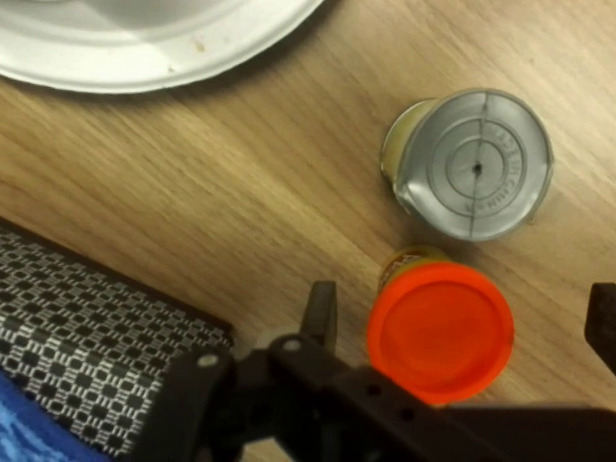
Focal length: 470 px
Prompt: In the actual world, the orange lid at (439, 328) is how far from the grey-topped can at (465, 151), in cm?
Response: roughly 6.1 cm

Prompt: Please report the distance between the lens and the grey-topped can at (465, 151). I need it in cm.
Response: roughly 13.8 cm

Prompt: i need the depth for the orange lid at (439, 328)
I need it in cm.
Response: roughly 16.2 cm

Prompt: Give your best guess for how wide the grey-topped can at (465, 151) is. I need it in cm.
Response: roughly 4.8 cm

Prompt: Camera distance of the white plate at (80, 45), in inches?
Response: roughly 6.6 in

